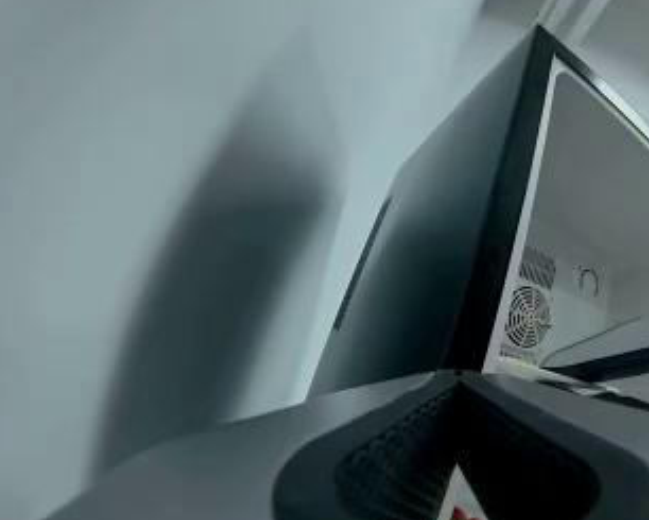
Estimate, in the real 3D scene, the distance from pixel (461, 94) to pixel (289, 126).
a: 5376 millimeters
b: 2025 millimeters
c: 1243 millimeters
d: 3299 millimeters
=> c
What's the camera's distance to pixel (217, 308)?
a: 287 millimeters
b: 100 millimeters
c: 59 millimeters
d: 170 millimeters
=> a
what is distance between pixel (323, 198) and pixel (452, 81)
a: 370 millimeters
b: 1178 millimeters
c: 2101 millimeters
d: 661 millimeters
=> b
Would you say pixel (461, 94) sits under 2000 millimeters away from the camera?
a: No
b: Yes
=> b
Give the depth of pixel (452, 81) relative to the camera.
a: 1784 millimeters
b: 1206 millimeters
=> b
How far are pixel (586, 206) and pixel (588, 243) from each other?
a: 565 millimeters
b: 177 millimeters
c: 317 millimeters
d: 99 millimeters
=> d
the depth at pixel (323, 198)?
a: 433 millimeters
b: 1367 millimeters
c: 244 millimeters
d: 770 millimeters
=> a
